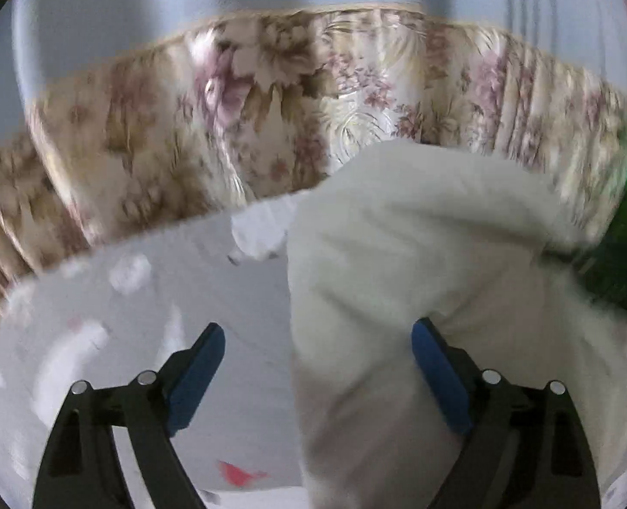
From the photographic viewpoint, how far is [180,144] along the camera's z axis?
0.362 meters

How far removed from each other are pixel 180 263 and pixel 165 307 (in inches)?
2.23

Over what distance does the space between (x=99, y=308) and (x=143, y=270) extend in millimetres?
71

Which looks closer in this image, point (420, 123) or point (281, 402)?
point (281, 402)

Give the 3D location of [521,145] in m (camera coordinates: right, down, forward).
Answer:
(0.455, -0.239, 0.412)

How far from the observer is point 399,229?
13.6 centimetres

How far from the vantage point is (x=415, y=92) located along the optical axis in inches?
12.33

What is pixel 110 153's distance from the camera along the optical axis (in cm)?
27.2

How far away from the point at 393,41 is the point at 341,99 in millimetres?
130

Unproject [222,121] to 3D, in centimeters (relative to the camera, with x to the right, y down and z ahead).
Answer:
(-12.2, -17.6, 30.6)

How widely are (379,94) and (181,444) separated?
1.483ft

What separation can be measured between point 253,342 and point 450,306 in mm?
133

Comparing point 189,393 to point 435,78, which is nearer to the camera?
point 189,393

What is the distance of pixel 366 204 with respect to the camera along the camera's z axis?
0.478 ft

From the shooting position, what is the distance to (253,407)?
14.3cm

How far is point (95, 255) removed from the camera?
291mm

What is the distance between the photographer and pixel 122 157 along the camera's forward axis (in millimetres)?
294

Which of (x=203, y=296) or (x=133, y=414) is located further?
(x=203, y=296)

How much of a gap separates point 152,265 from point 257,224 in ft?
0.433

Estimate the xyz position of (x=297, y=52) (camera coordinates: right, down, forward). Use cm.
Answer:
(-2.5, -30.3, 31.4)

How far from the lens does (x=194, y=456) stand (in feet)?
0.366

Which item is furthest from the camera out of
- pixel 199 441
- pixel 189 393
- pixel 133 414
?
pixel 199 441

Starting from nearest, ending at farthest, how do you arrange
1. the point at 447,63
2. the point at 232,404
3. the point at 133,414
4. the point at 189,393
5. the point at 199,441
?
the point at 133,414
the point at 189,393
the point at 199,441
the point at 232,404
the point at 447,63
